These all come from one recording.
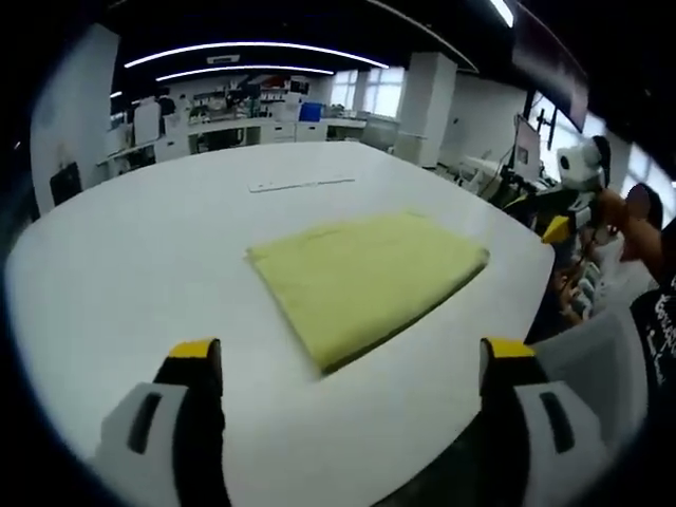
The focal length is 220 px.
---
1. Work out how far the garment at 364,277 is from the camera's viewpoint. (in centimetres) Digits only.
30.4
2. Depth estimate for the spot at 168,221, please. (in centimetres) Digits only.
34.9
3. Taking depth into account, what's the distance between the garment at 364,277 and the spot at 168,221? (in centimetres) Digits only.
41.0
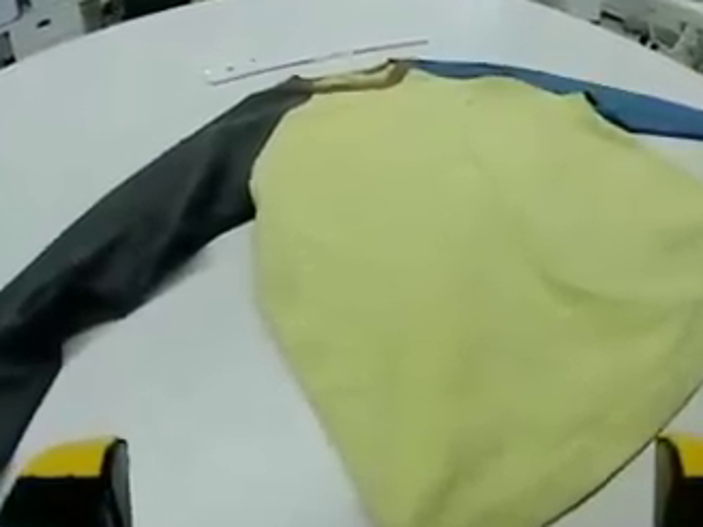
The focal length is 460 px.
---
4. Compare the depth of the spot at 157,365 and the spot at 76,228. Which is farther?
spot at 76,228
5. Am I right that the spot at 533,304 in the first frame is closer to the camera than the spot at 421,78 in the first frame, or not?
yes
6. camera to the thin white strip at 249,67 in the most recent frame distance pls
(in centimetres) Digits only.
51.0
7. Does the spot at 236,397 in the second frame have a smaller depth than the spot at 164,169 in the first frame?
yes
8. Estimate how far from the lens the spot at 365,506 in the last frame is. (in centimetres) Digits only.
16.2
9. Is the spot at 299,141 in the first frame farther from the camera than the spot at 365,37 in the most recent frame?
yes
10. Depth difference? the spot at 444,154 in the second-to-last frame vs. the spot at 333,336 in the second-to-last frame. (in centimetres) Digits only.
455.2
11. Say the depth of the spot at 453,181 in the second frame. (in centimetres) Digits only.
31.2
